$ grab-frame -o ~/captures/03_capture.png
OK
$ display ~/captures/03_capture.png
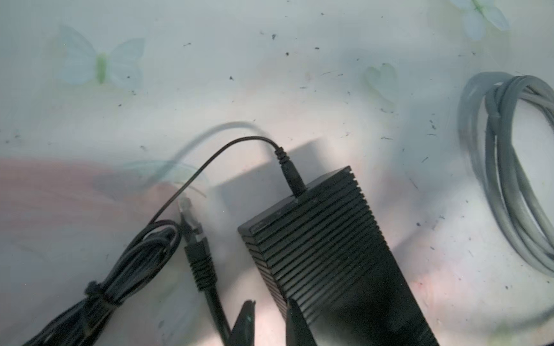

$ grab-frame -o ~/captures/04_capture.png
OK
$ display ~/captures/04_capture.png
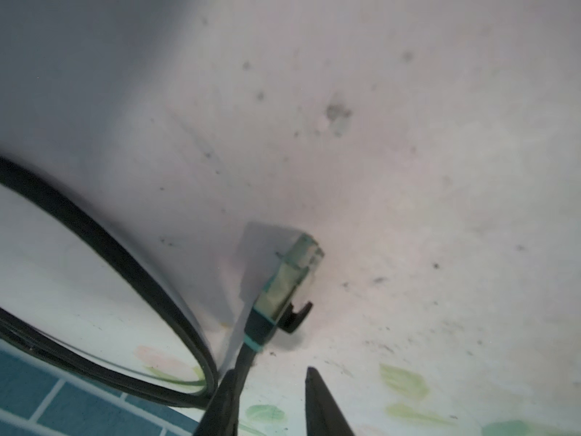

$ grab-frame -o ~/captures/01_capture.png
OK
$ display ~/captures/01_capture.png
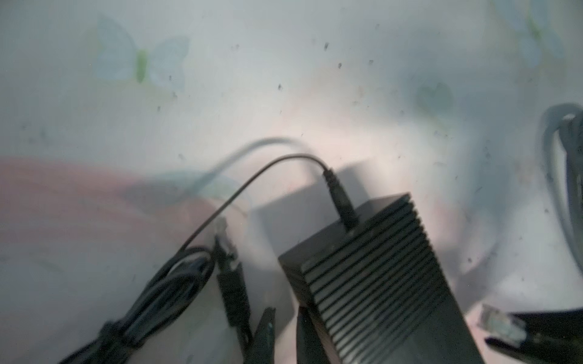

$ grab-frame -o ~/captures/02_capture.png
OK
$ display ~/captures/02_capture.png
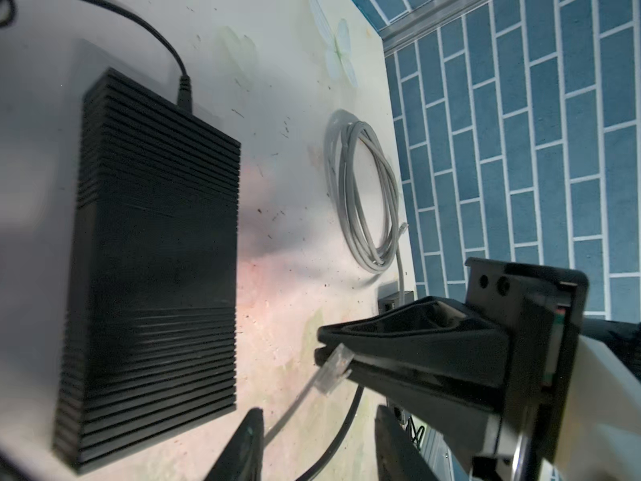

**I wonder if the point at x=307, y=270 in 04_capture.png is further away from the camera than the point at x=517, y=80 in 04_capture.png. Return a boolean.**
true

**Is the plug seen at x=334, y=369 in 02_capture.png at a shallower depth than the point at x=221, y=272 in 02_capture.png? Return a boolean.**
true

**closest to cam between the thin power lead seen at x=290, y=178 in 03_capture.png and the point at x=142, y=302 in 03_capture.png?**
point at x=142, y=302 in 03_capture.png

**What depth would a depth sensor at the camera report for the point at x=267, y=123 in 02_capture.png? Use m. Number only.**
0.227

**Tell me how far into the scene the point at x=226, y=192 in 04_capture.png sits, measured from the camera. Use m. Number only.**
0.062

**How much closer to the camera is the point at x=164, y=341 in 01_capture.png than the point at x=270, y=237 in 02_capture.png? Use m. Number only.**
0.126

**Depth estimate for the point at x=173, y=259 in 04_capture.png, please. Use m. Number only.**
0.082

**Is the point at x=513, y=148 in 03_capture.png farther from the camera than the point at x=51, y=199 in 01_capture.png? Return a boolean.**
true

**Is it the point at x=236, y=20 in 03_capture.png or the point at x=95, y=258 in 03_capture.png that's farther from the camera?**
point at x=236, y=20 in 03_capture.png

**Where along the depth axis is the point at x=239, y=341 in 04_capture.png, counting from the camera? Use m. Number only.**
0.109

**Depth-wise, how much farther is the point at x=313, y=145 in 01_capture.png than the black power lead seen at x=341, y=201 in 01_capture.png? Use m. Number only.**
0.023

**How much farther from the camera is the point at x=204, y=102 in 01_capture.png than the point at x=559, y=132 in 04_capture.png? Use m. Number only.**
0.063

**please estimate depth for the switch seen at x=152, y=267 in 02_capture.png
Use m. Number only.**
0.114

